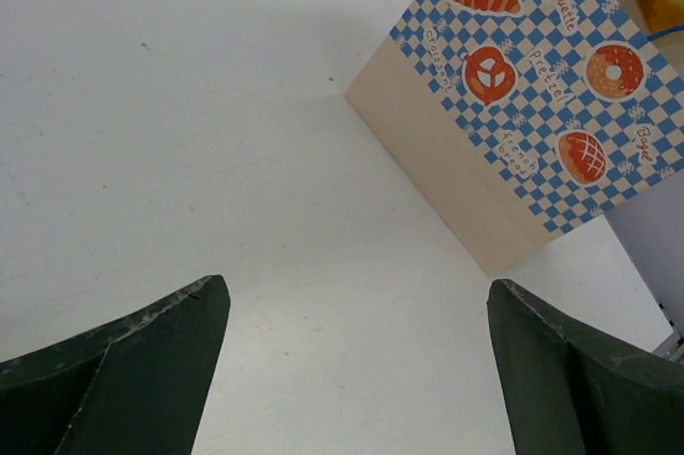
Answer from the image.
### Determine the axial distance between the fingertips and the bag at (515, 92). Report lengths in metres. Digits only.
0.310

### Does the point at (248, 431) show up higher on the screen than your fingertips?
no

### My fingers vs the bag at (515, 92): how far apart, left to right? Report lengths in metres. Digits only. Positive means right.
+0.136

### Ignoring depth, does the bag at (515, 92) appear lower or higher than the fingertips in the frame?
higher

